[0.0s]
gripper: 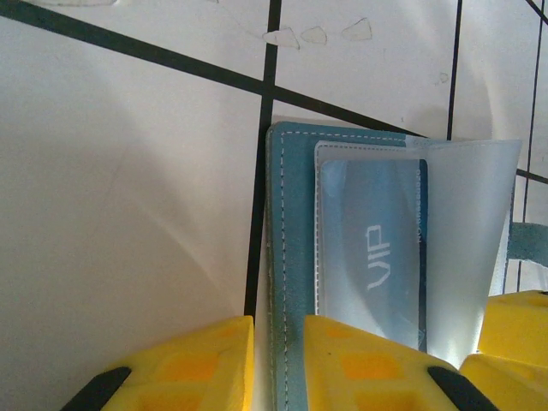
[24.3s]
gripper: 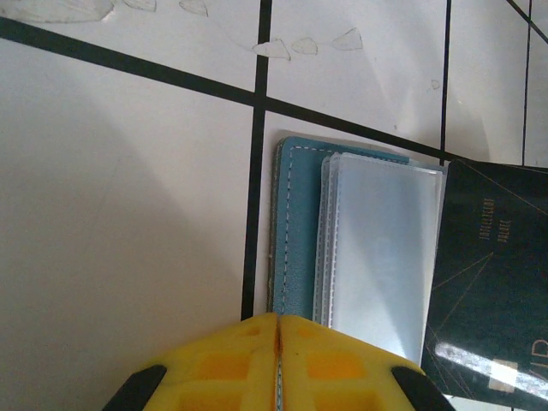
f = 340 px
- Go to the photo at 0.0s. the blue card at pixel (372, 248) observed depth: 110 mm
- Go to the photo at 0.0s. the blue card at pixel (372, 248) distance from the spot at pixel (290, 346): 40 mm
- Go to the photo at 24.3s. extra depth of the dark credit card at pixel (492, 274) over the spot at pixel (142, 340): 43 mm
